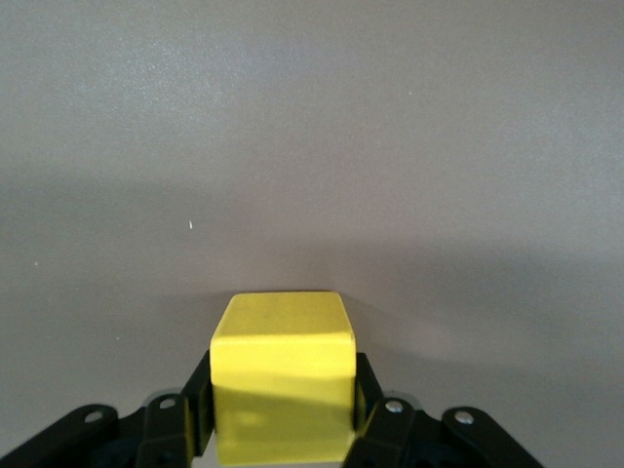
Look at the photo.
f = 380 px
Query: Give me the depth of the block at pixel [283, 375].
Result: 5.0 in
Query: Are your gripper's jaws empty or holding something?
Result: Holding something
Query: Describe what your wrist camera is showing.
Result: A yellow block sits between two black gripper fingers, in front of a plain grey surface with a few tiny pale specks.
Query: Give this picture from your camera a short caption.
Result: Yellow block between black gripper fingers
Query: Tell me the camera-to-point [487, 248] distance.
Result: 6.7 in
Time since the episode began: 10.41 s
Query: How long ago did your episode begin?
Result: It began 10.41 seconds ago.
